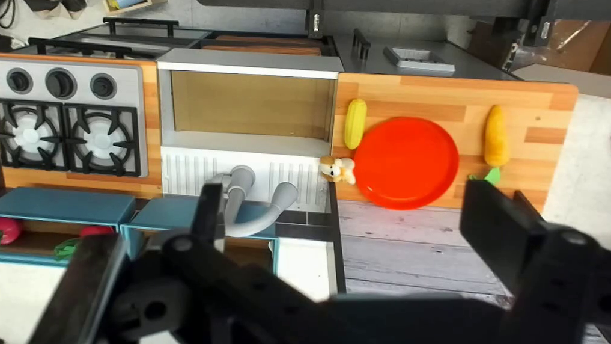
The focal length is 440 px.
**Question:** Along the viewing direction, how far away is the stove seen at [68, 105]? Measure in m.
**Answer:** 0.854 metres

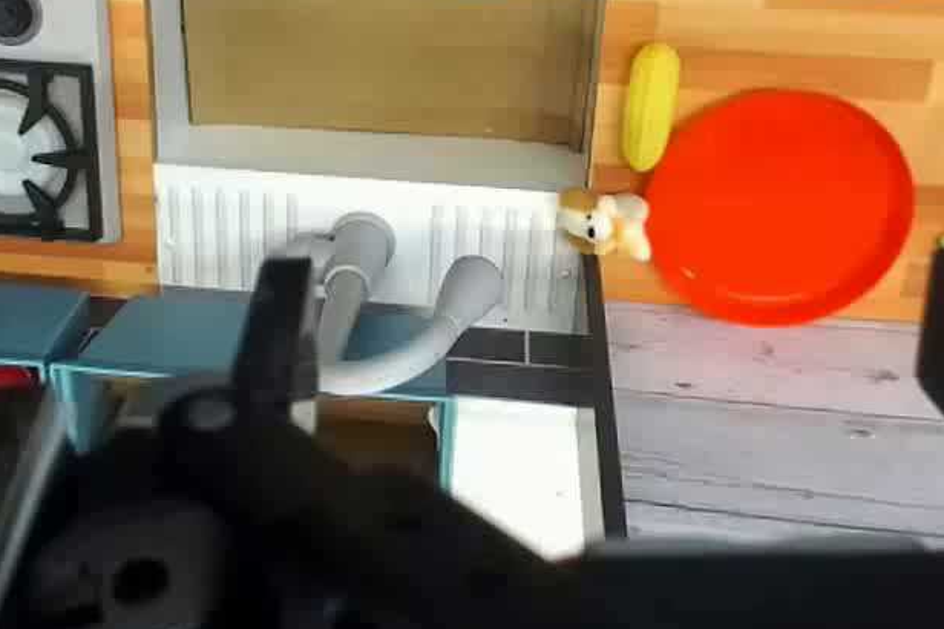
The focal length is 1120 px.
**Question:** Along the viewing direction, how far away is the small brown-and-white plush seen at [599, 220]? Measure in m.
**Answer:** 0.800 metres

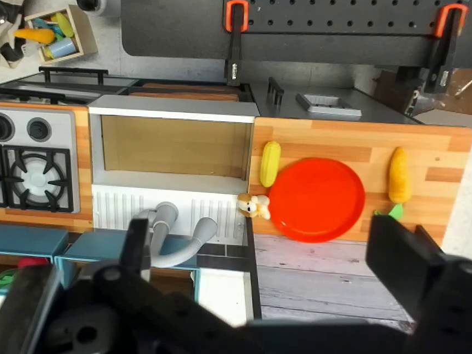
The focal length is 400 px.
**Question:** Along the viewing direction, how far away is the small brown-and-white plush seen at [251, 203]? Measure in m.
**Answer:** 0.801 metres

